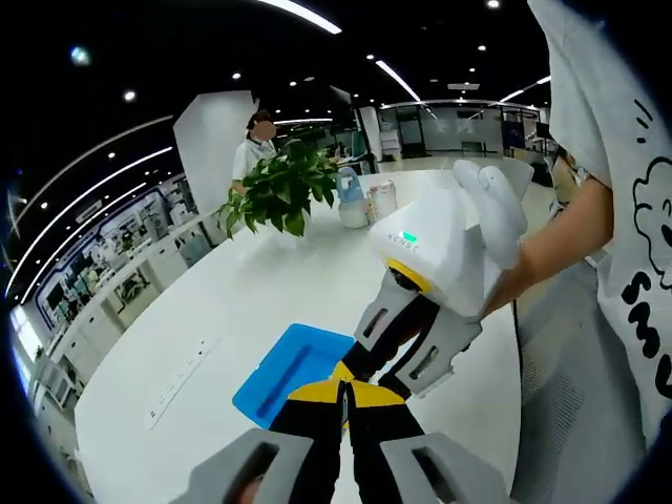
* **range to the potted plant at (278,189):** 20.2 inches
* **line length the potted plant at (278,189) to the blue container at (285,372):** 16.5 inches
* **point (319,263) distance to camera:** 23.1 inches
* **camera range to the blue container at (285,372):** 12.5 inches
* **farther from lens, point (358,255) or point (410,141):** Point (410,141)
